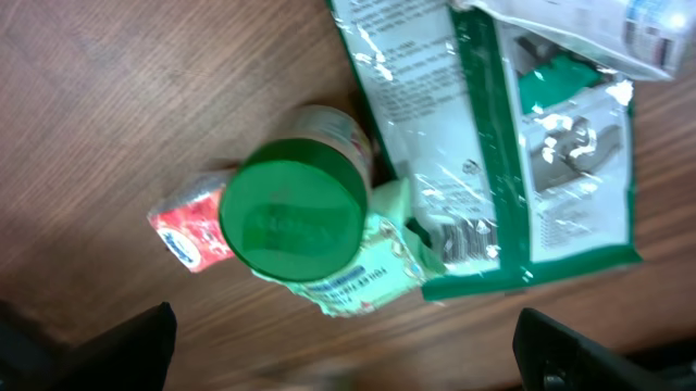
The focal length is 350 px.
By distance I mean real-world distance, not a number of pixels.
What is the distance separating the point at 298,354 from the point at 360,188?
235mm

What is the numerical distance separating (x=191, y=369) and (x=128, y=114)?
0.267m

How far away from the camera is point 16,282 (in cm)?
32.0

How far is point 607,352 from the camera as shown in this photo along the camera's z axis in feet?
0.224

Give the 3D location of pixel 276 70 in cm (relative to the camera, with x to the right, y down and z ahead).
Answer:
(-4.0, -7.2, 20.5)

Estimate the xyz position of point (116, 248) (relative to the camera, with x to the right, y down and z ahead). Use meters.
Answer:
(-0.187, 0.044, 0.287)

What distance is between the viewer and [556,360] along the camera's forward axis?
0.076 meters

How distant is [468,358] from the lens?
31.0cm

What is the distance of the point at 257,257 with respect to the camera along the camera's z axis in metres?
0.164

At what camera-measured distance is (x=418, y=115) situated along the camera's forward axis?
0.628 feet

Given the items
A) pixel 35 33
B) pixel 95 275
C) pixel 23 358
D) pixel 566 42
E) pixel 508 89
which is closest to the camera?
pixel 566 42

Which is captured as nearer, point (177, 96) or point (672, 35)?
point (672, 35)

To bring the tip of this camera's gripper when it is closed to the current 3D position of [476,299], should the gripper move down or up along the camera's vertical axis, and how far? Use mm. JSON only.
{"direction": "down", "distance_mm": 47}

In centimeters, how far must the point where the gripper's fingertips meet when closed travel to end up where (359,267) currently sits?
12.1

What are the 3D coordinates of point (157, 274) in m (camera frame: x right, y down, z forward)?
(-0.158, 0.068, 0.296)

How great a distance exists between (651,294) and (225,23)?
1.127 feet

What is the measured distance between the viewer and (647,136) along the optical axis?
0.663ft

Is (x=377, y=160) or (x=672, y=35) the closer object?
(x=672, y=35)

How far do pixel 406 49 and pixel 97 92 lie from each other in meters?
0.194

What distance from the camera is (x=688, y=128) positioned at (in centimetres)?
19.8

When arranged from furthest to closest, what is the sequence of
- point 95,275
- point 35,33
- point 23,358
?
point 23,358
point 95,275
point 35,33

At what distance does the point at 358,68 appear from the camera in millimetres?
187

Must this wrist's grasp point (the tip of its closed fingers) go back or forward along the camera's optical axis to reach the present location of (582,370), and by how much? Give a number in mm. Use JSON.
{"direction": "back", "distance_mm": 27}

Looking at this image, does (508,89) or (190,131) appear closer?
(508,89)

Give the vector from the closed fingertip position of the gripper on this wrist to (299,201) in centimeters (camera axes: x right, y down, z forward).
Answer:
(-1.9, -3.2, 5.4)

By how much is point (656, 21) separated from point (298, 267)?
190mm

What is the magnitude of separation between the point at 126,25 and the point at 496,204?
0.785 ft
